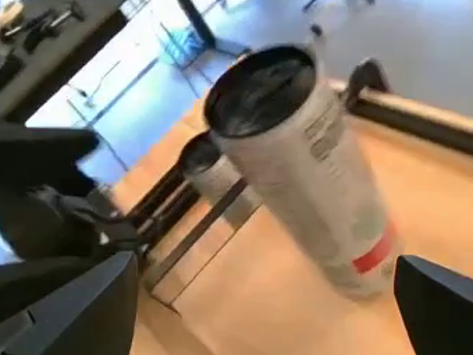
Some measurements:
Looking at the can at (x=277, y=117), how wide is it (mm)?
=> 50 mm
